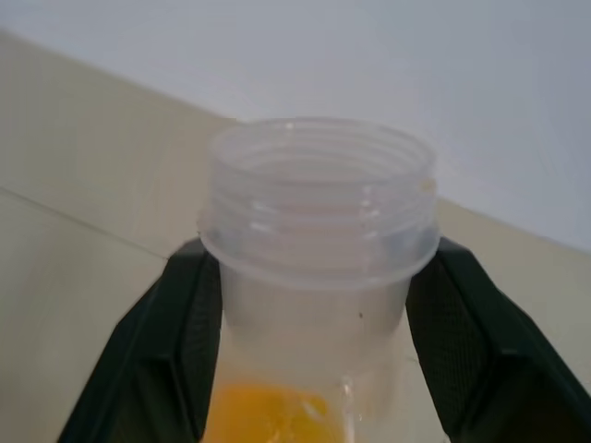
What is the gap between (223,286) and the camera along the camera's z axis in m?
0.08

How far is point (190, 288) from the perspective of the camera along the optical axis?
0.07 metres

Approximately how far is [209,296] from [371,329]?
37 mm

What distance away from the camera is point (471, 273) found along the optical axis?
0.07m

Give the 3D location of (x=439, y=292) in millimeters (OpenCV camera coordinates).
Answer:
(29, 14, 71)

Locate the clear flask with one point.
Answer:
(319, 276)

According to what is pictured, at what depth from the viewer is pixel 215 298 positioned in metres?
0.07

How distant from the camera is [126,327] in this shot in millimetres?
62

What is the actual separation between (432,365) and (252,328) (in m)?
0.04

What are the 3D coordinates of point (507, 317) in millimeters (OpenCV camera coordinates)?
(37, 16, 61)

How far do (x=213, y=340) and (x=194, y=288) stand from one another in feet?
0.05

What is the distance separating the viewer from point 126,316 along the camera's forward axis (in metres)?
0.06

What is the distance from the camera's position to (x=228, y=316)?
0.270 feet

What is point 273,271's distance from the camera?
0.07 metres

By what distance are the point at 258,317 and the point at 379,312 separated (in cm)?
2.6
